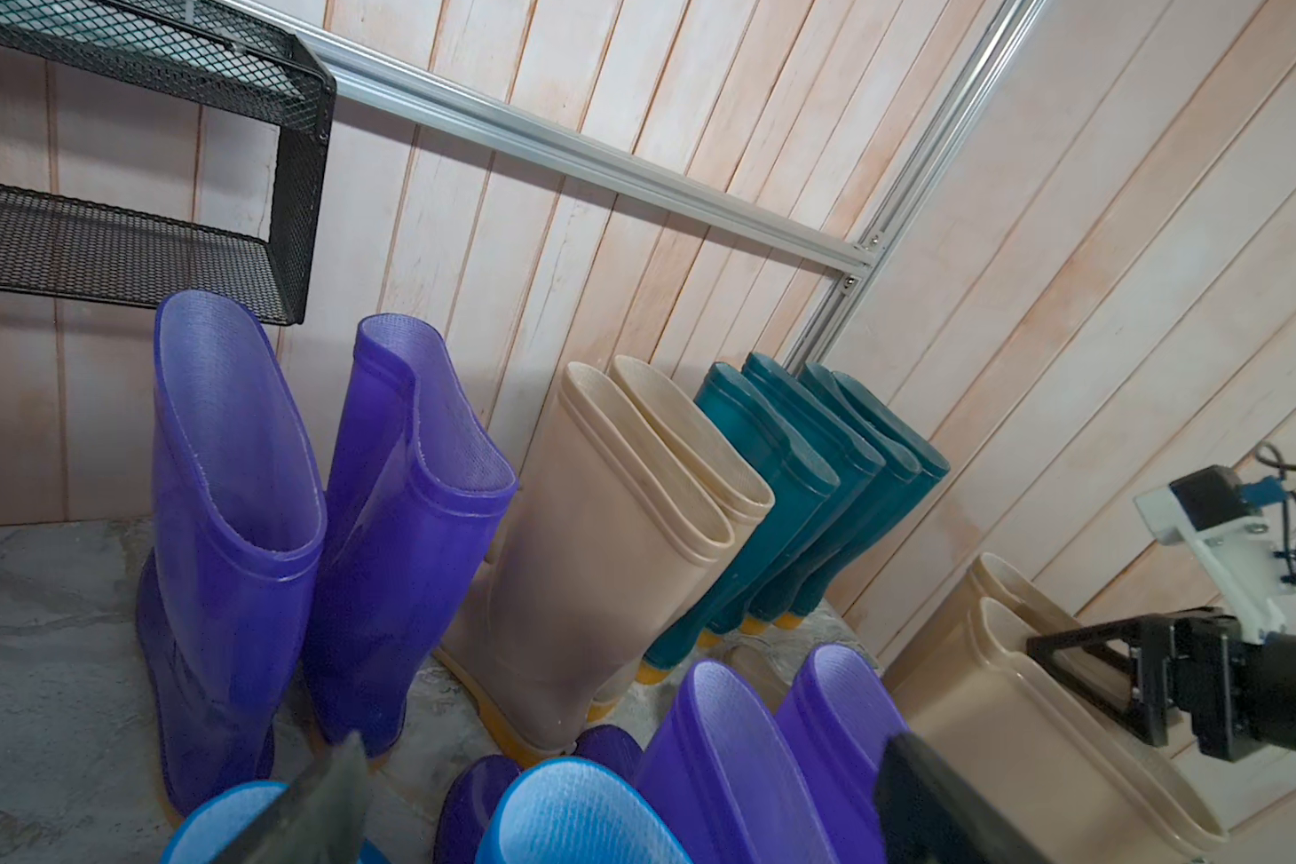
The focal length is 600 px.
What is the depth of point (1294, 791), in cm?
55.1
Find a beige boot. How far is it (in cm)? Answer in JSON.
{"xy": [622, 535], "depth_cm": 35.9}
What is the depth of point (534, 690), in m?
0.43
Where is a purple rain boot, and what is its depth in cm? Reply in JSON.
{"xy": [421, 475], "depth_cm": 27.5}
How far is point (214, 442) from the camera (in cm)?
23.6
